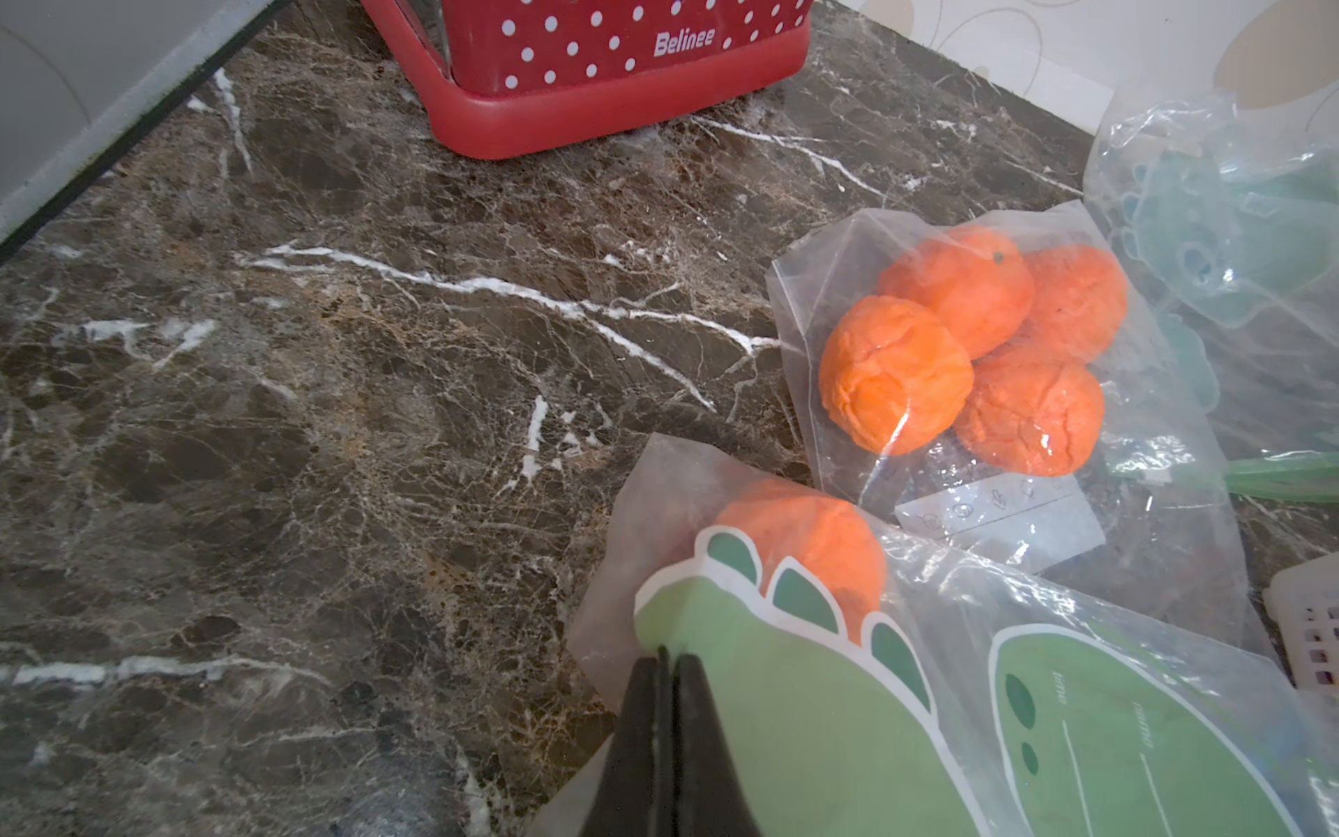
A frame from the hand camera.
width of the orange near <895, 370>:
2.7 inches
